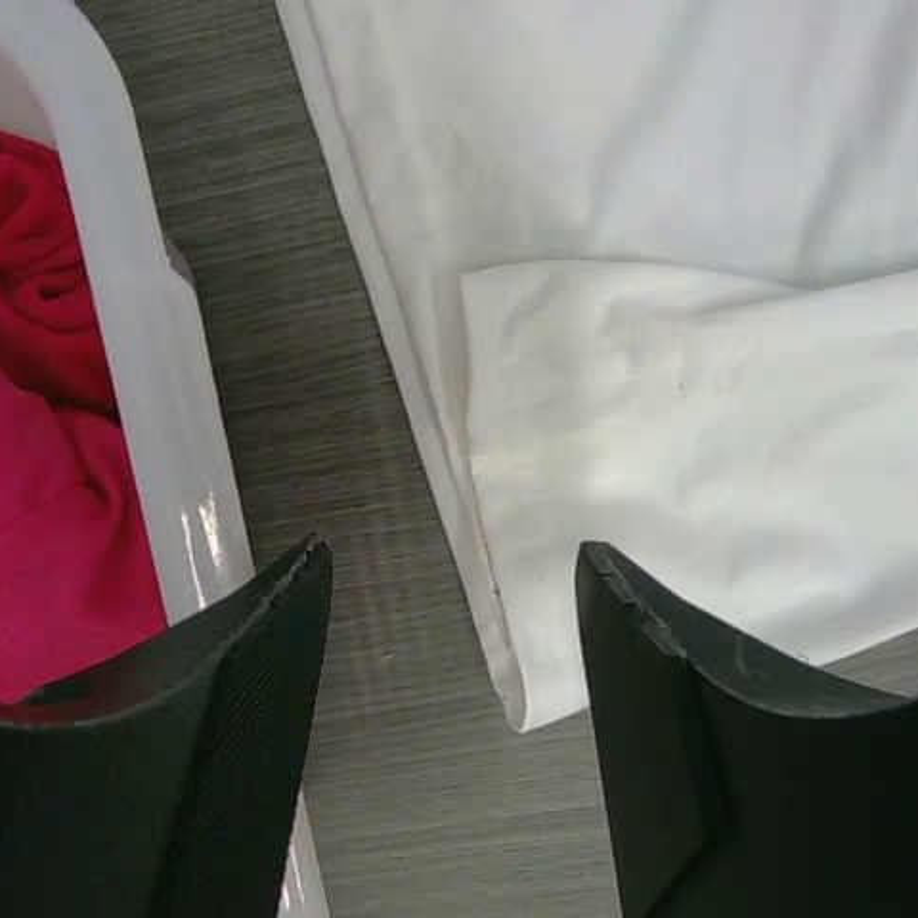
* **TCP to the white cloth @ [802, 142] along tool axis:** 0.122 meters.
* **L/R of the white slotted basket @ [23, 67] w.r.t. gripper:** Left.
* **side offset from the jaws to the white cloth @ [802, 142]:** 0.097 meters right.
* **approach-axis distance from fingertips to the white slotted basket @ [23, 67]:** 0.044 meters.
